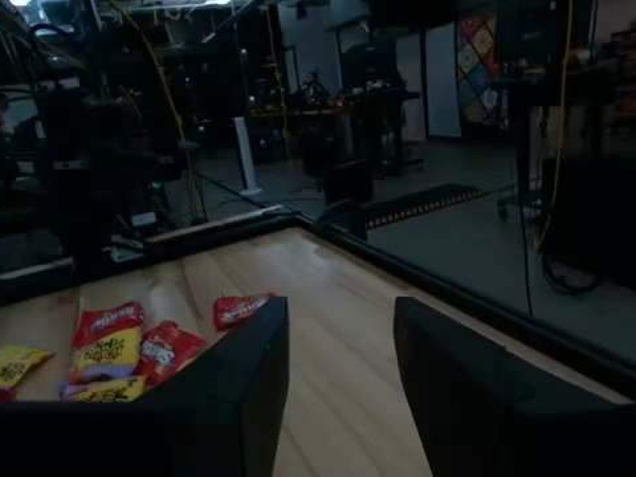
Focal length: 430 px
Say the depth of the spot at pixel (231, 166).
about 544.2 cm

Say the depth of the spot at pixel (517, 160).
about 330.8 cm

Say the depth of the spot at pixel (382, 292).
about 52.6 cm

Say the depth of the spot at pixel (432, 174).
about 482.7 cm

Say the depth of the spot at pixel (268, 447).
about 7.8 cm

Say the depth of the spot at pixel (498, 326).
about 41.9 cm

